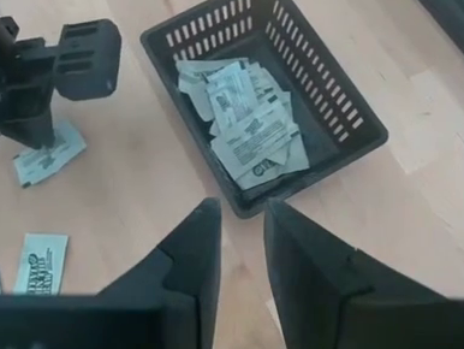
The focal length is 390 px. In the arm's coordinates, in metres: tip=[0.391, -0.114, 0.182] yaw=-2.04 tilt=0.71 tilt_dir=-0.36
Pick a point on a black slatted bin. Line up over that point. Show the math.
Black slatted bin: at (247, 23)
Where the gripper would land: (240, 267)
Error right in the picture ≈ 0.012 m
Error up in the picture ≈ 0.193 m
Picture right, in the arm's axes = (cos(yaw), sin(yaw)) = (cos(-2.04), sin(-2.04)) = (-0.452, -0.892)
Picture up, in the arm's axes = (-sin(yaw), cos(yaw)) = (0.892, -0.452)
Move = error right * picture right + error up * picture up = 0.012 * (-0.452, -0.892) + 0.193 * (0.892, -0.452) = (0.167, -0.098) m
Goal = tip + move = (0.391, -0.114) + (0.167, -0.098) = (0.558, -0.212) m
Distance to move = sqrt(0.167^2 + (-0.098)^2) = 0.194 m
Lined up before moving (within 0.02 m)? 0.194 >= 0.02, so no
